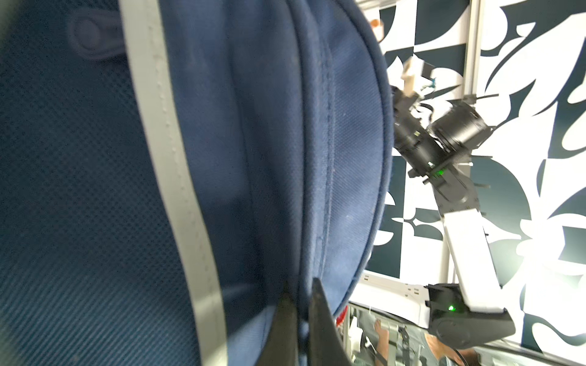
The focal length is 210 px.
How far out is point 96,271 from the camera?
0.068 meters

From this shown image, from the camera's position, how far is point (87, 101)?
60 mm

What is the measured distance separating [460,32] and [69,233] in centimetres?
86.4

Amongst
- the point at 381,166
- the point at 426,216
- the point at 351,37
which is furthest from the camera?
the point at 426,216

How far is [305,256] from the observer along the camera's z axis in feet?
0.256

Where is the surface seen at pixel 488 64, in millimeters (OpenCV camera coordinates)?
(532, -292, 574)

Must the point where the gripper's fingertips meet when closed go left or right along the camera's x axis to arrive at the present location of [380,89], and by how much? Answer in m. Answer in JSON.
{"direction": "right", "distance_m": 0.034}

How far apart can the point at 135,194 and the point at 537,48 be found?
2.862 feet

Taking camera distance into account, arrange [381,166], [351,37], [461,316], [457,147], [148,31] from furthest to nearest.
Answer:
[461,316], [457,147], [381,166], [351,37], [148,31]

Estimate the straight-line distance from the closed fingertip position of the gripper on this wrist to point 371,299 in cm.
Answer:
43.1

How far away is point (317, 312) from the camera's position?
0.228 feet

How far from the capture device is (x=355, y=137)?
88 mm

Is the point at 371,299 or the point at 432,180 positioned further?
the point at 371,299

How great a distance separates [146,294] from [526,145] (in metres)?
0.845

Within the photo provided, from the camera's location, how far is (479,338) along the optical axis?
0.341 metres

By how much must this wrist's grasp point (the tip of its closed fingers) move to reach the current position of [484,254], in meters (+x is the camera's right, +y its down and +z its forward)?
(0.300, 0.068, 0.236)

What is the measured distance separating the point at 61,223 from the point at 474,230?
1.471 feet

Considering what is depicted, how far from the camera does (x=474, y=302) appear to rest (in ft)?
1.140

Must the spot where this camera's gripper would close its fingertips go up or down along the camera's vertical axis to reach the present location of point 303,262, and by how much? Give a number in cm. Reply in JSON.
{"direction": "up", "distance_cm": 2.0}

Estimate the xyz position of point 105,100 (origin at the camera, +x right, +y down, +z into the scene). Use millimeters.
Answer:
(-57, -21, 60)

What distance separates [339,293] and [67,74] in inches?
5.33

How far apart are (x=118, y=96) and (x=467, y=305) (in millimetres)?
516

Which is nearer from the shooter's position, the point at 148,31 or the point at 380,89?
the point at 148,31

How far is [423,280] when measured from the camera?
72.9 centimetres

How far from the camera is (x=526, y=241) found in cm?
58.7

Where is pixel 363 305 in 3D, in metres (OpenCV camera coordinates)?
(0.142, 0.269, 0.454)
